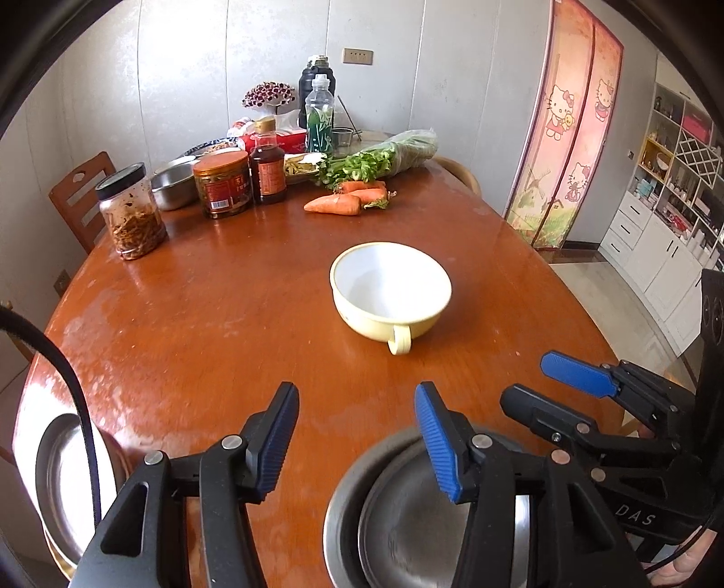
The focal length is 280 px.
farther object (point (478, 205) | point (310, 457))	Point (478, 205)
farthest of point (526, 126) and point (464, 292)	Point (526, 126)
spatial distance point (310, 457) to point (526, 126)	70 in
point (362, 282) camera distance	11 in
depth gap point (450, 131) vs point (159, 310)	32 in
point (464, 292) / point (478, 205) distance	12 in
